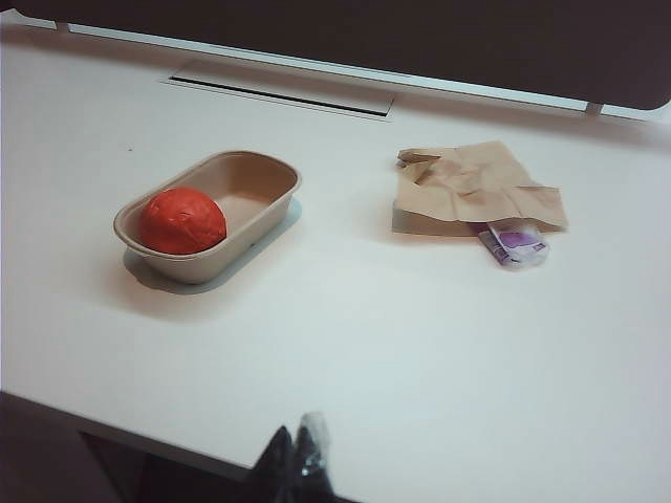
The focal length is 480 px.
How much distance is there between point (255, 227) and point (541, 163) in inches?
16.30

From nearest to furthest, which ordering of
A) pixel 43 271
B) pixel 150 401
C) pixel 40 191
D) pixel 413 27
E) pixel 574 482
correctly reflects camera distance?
pixel 574 482 → pixel 150 401 → pixel 43 271 → pixel 40 191 → pixel 413 27

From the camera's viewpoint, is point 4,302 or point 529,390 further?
point 4,302

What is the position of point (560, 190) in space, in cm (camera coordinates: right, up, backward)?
(27.3, 7.5, -59.7)

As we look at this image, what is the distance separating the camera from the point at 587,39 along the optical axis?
27.44 inches

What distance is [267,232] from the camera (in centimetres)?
49.8

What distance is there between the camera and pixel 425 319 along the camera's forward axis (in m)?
0.423

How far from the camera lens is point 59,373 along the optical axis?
0.363m

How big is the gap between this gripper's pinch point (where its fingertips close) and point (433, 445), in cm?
26.9

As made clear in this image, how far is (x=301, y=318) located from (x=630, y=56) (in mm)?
635

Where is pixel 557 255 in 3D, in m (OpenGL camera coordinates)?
(0.225, -0.005, -0.501)

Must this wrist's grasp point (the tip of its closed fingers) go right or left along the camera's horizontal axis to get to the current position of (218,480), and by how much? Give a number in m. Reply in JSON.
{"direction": "left", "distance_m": 0.078}

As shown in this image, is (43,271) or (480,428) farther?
(43,271)

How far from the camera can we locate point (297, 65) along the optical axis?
34.35 inches

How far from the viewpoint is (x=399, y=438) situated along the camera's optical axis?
1.107ft

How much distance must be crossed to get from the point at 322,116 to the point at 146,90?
0.288 meters

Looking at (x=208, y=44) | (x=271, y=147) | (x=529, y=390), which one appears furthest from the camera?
(x=208, y=44)

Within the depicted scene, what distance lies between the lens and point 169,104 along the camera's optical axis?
2.386 feet

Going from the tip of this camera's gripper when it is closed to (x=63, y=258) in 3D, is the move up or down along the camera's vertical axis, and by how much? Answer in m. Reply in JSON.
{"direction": "up", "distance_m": 0.029}

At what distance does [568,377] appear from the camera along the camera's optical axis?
0.384 metres

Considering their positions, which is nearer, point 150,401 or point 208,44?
point 150,401

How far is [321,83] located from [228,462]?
2.170 feet

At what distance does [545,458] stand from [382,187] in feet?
1.139

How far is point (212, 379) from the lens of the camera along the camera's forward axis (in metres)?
0.366

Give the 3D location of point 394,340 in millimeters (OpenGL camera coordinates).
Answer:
(45, -76, -403)

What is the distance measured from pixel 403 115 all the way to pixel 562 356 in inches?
18.12

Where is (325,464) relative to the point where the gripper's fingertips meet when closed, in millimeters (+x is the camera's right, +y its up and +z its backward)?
(-2, -107, -225)
